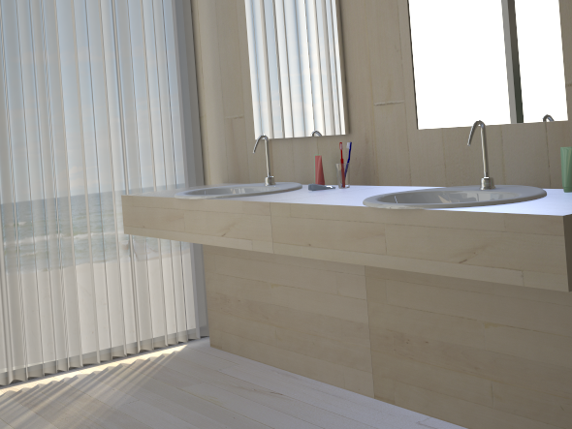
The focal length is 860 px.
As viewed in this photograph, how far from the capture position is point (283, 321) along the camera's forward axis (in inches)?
145

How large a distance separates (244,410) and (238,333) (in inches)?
30.1

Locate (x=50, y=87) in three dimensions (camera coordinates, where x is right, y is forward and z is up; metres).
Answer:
(-1.05, 3.83, 0.57)

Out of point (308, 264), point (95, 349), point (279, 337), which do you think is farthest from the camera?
point (95, 349)

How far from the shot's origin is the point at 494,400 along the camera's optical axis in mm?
2752

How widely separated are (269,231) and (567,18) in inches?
47.4

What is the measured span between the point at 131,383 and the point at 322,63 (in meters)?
1.56

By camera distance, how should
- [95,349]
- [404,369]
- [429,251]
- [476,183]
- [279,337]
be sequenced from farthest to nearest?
[95,349]
[279,337]
[404,369]
[476,183]
[429,251]

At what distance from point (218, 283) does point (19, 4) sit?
155cm

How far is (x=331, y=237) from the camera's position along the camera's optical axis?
269 cm

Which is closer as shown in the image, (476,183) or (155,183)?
(476,183)

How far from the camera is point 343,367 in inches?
133

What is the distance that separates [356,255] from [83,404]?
4.87 ft

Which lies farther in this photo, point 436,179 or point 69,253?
point 69,253

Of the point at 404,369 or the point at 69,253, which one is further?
the point at 69,253

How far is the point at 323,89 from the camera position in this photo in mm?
3448

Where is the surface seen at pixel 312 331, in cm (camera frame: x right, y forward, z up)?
(11, 352, -47)

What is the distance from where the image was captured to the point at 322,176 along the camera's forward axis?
10.9 ft

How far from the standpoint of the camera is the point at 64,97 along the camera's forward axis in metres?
3.87

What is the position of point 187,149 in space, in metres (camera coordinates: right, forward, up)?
(-0.48, 4.23, 0.32)

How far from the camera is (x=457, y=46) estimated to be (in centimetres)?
286

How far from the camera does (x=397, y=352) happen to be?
3.11m

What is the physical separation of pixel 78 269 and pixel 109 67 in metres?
0.93
